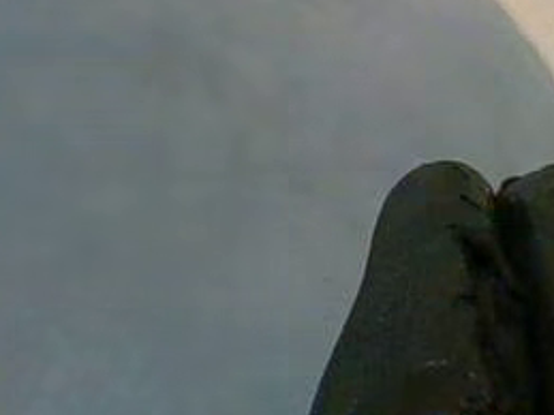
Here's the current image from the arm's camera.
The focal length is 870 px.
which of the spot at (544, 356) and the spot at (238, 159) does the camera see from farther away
the spot at (238, 159)
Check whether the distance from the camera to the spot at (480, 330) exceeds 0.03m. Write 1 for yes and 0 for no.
1
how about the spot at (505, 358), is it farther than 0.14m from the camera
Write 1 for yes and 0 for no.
0
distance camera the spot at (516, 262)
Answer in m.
~0.076m
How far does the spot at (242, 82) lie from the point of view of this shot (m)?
~0.239m
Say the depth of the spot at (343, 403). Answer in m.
~0.066m
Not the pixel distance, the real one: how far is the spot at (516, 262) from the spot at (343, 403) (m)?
~0.021m
